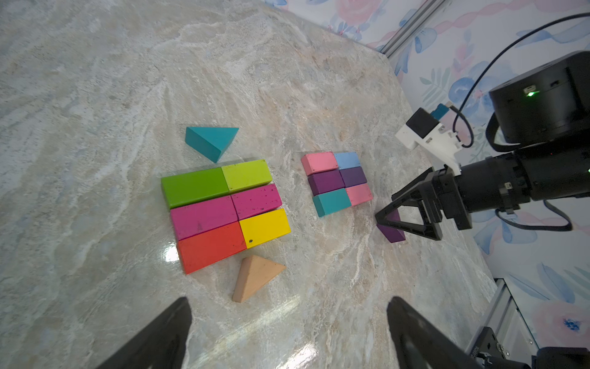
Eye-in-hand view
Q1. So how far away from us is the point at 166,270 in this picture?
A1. Somewhere near 19.1 cm.

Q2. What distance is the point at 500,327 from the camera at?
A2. Close to 46.2 cm.

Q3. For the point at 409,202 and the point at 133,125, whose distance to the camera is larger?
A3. The point at 409,202 is the farther one.

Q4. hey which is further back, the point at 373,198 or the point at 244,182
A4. The point at 373,198, by depth.

